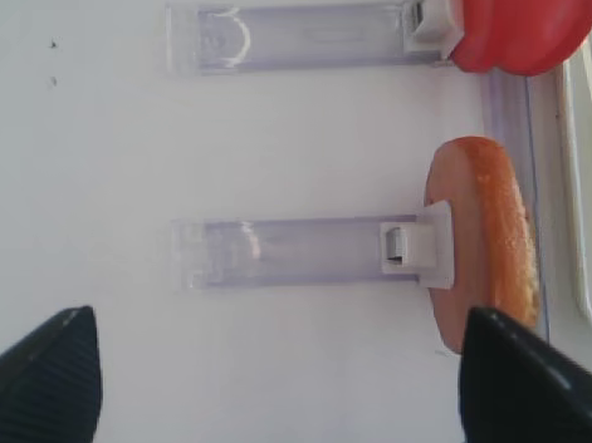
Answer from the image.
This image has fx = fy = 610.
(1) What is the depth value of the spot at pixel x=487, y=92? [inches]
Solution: 13.0
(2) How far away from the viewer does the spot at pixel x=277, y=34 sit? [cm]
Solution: 32.5
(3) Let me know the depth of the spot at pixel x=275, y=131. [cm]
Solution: 32.2
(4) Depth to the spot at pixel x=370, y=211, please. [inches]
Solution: 12.7
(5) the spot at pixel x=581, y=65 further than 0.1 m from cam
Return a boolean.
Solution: true
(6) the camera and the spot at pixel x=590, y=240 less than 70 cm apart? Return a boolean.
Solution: true
